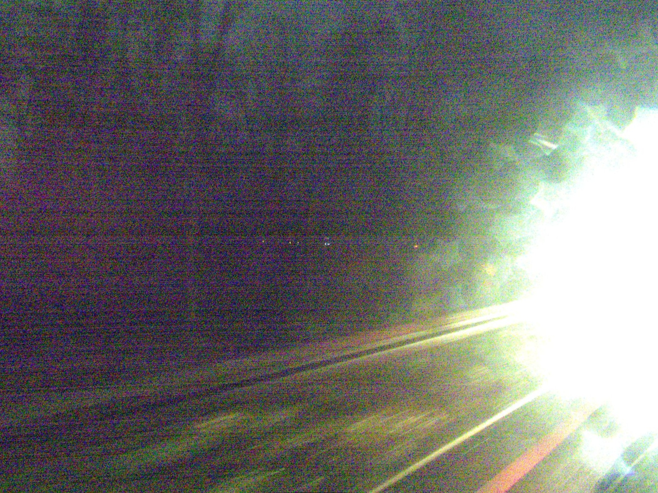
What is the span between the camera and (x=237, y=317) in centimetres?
1947

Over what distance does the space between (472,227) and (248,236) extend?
8.63 metres

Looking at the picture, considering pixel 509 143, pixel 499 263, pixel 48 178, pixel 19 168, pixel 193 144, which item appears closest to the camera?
pixel 19 168

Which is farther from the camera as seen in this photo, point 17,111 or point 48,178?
point 48,178

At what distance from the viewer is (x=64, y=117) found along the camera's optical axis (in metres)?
4.39

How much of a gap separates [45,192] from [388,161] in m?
28.6

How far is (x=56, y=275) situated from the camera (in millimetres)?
5948

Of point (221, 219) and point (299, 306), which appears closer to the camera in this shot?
point (299, 306)

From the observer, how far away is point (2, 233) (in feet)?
15.9

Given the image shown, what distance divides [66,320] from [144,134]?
3.81 meters

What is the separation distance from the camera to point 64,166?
190 inches

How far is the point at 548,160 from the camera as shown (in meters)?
26.0

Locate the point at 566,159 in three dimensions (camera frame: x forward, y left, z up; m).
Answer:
(25.68, -14.59, 5.17)

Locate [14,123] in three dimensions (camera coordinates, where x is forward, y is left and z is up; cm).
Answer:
(417, 331, 125)

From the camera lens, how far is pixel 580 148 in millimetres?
24052

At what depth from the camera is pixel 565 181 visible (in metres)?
25.7

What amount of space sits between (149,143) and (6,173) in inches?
72.4

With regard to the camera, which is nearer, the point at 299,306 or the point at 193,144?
the point at 193,144

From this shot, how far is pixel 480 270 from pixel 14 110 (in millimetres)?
14296

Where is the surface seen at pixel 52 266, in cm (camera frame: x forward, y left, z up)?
(435, 302, -21)

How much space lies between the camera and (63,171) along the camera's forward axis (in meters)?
5.01

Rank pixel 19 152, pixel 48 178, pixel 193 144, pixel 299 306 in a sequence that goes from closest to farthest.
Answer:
pixel 19 152 < pixel 48 178 < pixel 193 144 < pixel 299 306

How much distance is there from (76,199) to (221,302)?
11.1 feet
